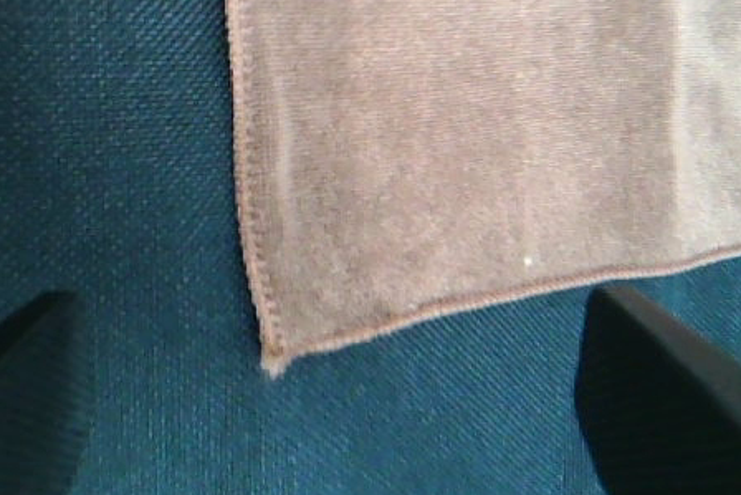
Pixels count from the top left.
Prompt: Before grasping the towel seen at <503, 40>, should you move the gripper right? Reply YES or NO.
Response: YES

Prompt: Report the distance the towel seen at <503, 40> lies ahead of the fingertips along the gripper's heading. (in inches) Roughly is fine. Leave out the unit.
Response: 5

